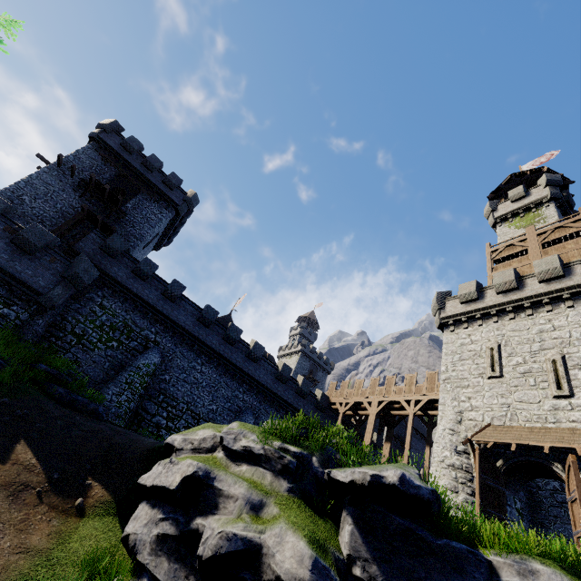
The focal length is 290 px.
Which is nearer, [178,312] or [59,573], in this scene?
[59,573]

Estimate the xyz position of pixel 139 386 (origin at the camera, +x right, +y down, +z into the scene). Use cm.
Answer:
(-1136, 720, 2183)

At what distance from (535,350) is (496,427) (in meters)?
5.23

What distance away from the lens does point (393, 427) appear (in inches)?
1094

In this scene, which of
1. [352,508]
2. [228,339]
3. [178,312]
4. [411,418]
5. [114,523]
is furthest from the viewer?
[228,339]

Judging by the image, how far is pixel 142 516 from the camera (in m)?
8.80

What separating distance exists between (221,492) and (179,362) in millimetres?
19006

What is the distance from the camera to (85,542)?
9.30 meters

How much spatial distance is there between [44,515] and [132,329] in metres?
16.0

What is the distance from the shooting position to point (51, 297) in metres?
18.8

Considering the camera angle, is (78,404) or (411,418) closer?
(78,404)

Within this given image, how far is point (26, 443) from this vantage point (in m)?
11.1

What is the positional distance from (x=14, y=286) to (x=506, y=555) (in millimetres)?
25800

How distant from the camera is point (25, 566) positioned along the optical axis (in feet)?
25.0

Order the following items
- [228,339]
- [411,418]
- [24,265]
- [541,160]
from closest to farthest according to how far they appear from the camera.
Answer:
[24,265] → [411,418] → [228,339] → [541,160]

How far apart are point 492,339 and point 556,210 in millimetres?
16904

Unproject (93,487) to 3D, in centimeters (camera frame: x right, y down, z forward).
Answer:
(-764, 761, 1124)

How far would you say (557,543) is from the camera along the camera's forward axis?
7.20 metres

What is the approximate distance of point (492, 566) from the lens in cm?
706

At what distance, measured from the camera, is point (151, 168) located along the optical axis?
3073 cm

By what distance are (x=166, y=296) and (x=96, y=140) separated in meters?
17.6

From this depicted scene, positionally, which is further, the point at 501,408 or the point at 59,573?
the point at 501,408

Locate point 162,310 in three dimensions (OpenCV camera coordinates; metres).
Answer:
(-11.18, 1.79, 25.47)
